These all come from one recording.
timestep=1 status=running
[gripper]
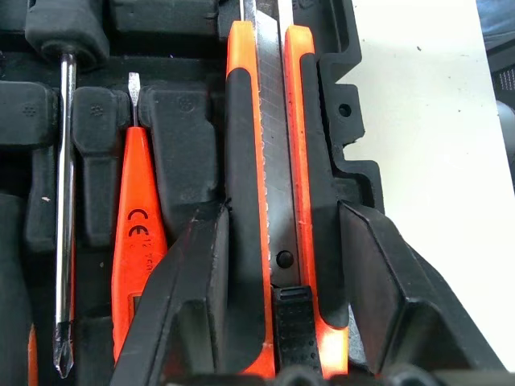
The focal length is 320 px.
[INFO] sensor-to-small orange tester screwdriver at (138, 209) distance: 0.094m.
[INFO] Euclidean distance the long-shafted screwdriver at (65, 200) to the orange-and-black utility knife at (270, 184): 0.062m.
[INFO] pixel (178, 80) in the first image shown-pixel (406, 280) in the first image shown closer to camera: Pixel (406, 280) in the first image shown.
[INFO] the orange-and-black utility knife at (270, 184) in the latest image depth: 0.108m.
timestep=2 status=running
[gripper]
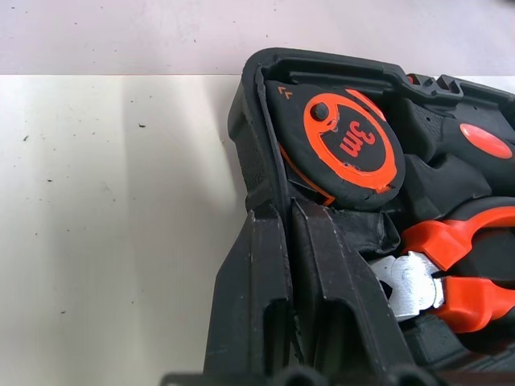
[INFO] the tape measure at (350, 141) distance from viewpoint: 0.115m.
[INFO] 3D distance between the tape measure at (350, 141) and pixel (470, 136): 0.074m.
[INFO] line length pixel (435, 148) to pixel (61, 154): 0.146m.
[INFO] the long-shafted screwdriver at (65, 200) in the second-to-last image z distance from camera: 0.091m.
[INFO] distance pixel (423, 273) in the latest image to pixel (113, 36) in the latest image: 0.152m.
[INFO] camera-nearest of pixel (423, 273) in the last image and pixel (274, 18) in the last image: Pixel (423, 273) in the last image.
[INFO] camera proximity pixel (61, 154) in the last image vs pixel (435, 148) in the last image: Pixel (61, 154) in the last image.
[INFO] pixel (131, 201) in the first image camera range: 0.094m.
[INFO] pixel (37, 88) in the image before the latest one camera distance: 0.092m.
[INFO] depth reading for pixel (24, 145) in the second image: 0.102m.
